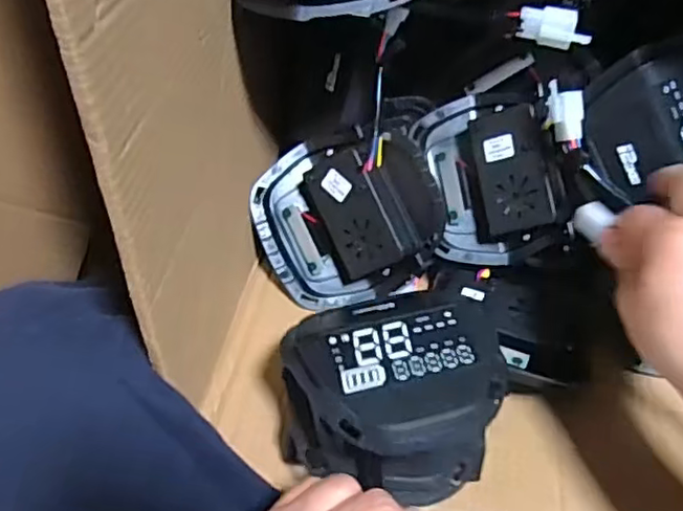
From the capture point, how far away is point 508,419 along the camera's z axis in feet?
1.39

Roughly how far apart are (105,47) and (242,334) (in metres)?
0.25

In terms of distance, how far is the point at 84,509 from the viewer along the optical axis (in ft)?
1.08

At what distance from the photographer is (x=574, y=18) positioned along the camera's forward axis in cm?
36.8

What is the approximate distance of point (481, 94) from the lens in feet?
1.65

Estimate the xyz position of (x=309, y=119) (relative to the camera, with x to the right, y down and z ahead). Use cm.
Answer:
(-2.5, -10.5, 51.5)

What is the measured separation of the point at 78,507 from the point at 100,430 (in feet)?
0.12

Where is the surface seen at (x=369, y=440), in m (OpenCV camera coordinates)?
(0.014, 0.097, 0.348)

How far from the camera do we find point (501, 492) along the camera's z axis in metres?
0.39

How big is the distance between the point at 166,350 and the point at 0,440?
89 mm

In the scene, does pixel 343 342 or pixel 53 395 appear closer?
pixel 53 395

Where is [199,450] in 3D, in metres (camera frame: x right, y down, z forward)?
(-0.076, 0.104, 0.355)

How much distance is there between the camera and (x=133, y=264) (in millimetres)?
307

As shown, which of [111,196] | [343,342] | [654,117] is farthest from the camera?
[654,117]

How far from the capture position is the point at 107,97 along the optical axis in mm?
263

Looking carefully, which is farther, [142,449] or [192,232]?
[192,232]

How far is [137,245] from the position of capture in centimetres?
30.7

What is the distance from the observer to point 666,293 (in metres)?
0.33

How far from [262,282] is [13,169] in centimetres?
19.0

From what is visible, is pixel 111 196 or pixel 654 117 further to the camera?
pixel 654 117

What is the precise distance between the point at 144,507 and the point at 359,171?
0.25 metres

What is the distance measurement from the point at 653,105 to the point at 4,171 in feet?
1.31

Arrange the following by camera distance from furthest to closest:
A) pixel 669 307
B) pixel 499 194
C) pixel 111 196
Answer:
pixel 499 194, pixel 669 307, pixel 111 196
